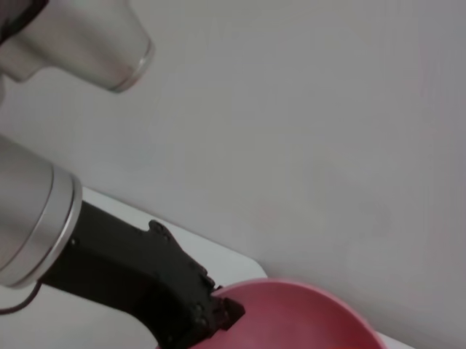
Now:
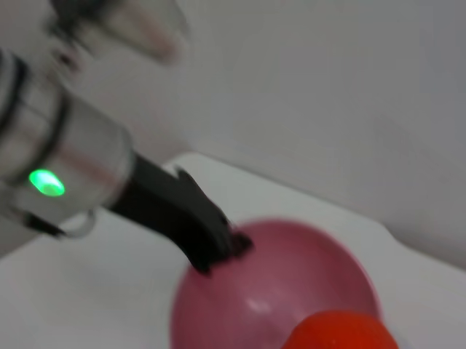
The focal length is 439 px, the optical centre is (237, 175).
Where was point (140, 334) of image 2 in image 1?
out of view
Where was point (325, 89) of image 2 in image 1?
[211, 146]
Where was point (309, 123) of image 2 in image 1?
[196, 176]
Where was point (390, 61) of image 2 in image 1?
[267, 129]
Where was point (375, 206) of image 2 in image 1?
[254, 256]
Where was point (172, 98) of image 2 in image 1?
[59, 137]
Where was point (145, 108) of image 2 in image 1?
[29, 144]
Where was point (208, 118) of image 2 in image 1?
[97, 161]
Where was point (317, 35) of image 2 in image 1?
[204, 97]
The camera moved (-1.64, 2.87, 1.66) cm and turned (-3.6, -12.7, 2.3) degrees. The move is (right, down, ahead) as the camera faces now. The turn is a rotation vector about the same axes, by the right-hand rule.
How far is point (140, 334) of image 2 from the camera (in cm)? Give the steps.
Match in image 1: out of view, so can't triangulate
Estimated depth ≈ 44.7 cm
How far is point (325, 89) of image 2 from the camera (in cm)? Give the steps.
Match in image 1: (211, 146)
Lens distortion: small
With the camera's turn undone = (211, 146) rotated by (3.6, 12.7, -2.3) degrees = (307, 117)
Parallax in y = 117 - 89 = 28 px
Pixels from centre = 117 - 175 = -58 px
Depth = (focal length * move down - pixels from centre * move ahead) / parallax = (439 * 2.87 - (-58) * 1.66) / 28 = (1259.93 - (-96.28)) / 28 = 1356.21 / 28 = 48.4 cm
